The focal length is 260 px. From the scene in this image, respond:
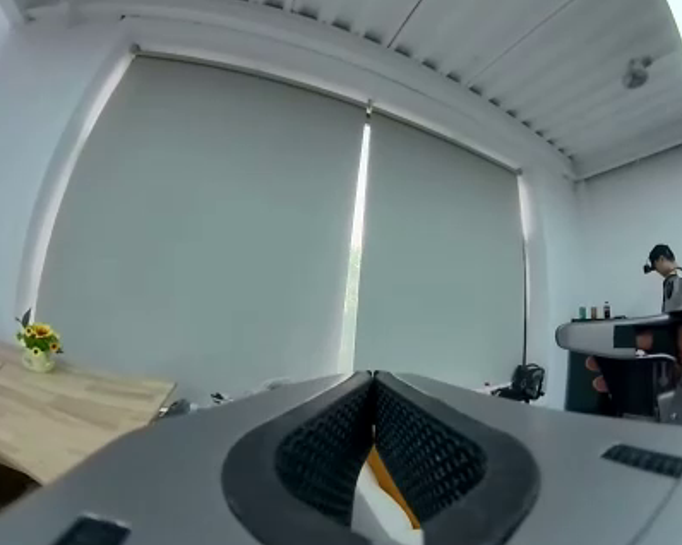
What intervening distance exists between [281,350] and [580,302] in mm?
2815

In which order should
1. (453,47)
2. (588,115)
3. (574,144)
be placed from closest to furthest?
(453,47), (588,115), (574,144)

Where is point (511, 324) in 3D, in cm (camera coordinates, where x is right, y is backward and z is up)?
(145.4, -195.0, -48.5)

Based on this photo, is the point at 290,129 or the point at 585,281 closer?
the point at 290,129

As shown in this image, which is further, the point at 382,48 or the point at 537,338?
the point at 537,338

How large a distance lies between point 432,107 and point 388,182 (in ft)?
2.457

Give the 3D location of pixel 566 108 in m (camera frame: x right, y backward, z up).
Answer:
(1.977, -1.503, 1.415)

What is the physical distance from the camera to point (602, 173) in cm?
193.6

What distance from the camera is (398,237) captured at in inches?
64.74

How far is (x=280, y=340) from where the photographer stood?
1399 millimetres

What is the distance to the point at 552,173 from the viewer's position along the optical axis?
2076 mm

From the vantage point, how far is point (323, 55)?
1.365m

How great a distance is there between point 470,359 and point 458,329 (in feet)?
0.875

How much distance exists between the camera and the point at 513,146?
190.8cm

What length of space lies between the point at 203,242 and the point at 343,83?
1.370 meters

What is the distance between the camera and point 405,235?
166.0cm

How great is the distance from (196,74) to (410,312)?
2.090m

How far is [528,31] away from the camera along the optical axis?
99.0 cm

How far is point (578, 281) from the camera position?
2.043 m

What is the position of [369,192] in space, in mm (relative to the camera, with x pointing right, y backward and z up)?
(179, -1600, 514)

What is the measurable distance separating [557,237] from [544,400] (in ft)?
4.961

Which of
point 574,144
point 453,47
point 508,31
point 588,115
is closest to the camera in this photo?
point 508,31
